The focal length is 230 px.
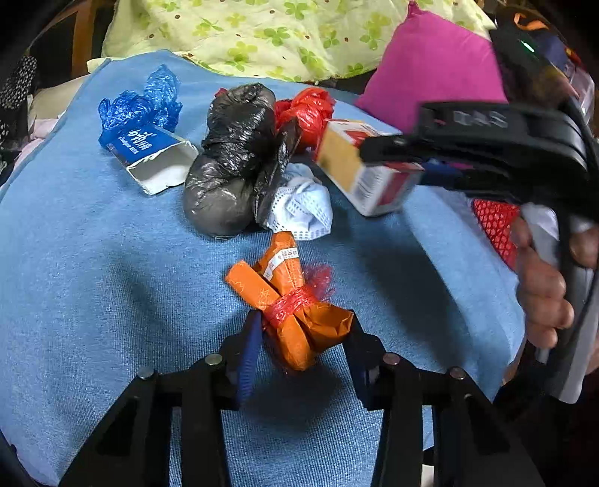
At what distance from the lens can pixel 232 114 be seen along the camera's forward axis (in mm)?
117

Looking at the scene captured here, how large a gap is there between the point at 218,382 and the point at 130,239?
0.374 ft

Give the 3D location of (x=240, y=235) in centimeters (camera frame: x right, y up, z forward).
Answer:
(-3.8, 1.4, 14.6)

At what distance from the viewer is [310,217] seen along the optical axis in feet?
0.452

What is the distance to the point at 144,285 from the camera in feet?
0.358

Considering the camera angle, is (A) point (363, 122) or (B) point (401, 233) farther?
(B) point (401, 233)

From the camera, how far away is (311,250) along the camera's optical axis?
0.499 ft

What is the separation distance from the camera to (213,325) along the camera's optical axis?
0.357 ft

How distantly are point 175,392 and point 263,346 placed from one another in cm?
5.5

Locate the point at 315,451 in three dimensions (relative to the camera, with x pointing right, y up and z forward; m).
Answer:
(0.008, -0.092, 0.081)

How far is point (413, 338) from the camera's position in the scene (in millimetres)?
131

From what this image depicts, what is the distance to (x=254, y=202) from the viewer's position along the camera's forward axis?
12.6 cm

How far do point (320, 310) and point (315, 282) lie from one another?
2.5 cm

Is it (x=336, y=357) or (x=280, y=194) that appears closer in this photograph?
(x=336, y=357)

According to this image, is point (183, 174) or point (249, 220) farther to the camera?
point (183, 174)

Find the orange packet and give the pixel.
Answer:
[300, 313]

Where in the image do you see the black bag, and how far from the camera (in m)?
(232, 161), 0.119 m

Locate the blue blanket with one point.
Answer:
[94, 262]

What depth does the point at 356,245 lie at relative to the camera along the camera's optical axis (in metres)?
0.165

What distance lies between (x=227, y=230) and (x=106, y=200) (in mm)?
119
